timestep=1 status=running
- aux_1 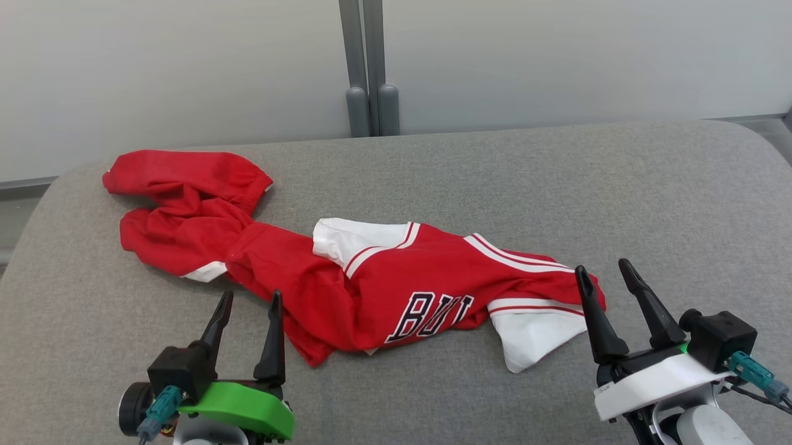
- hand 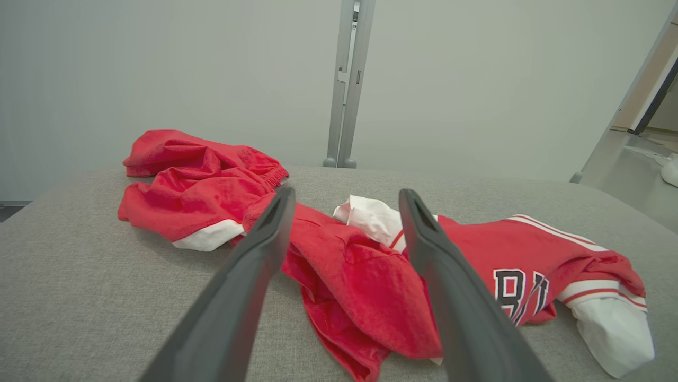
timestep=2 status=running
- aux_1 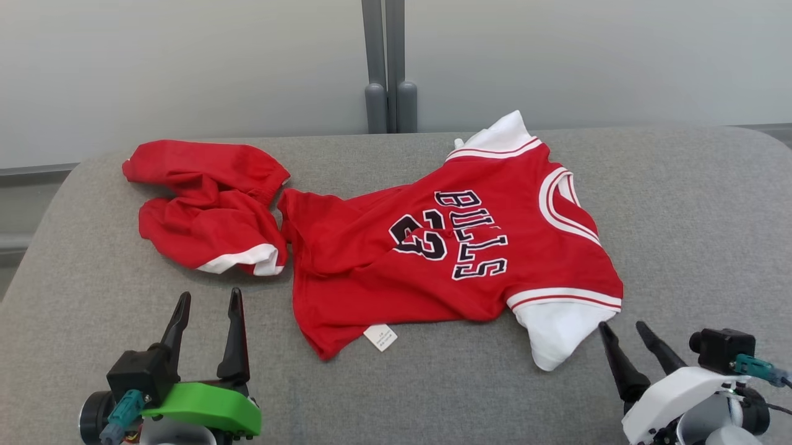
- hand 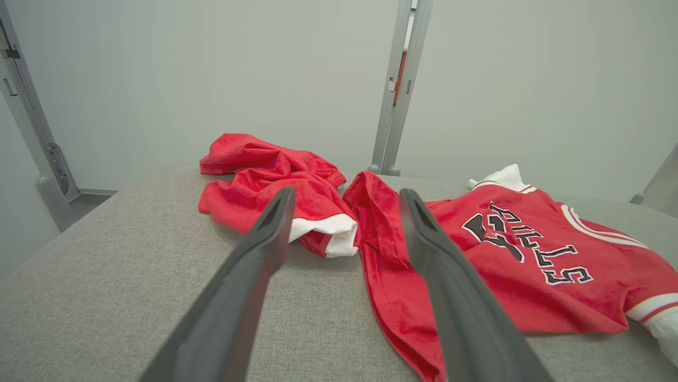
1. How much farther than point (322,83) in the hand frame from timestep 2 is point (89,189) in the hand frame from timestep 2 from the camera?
11.3 cm
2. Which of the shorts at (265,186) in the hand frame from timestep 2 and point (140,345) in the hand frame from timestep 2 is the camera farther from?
the shorts at (265,186) in the hand frame from timestep 2
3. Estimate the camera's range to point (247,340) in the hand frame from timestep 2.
6.3 cm
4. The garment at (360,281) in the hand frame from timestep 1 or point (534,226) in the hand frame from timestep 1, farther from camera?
point (534,226) in the hand frame from timestep 1
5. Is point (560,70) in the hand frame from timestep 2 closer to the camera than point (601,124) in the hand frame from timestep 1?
yep
